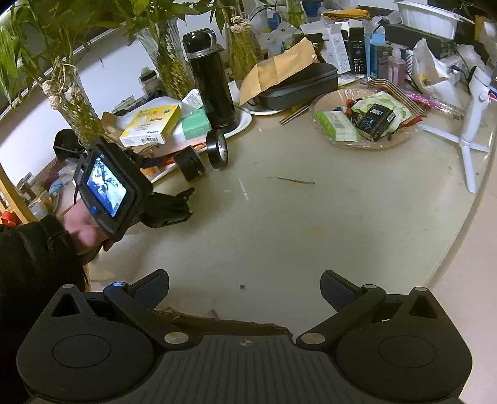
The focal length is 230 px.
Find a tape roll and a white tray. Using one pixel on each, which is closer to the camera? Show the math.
Tape roll: pixel (217, 149), depth ≈ 38.1 cm
White tray: pixel (242, 119), depth ≈ 50.6 cm
Depths: 38.1 < 50.6
Answer: tape roll
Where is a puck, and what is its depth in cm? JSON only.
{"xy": [189, 163], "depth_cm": 39.0}
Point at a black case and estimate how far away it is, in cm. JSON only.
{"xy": [298, 86], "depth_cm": 43.9}
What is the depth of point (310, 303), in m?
0.248
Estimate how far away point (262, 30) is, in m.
0.911
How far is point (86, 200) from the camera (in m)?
0.238
